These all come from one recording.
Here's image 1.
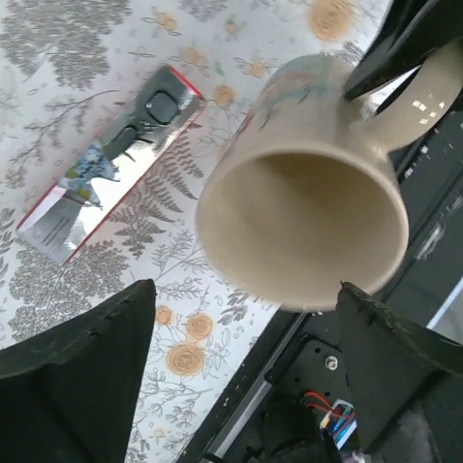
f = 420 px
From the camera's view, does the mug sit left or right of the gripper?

right

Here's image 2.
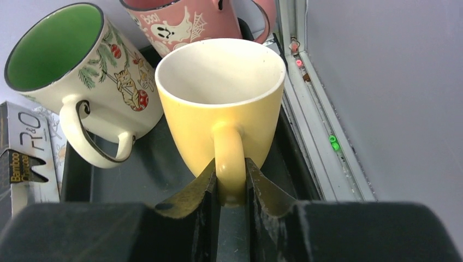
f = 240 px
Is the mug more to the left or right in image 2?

left

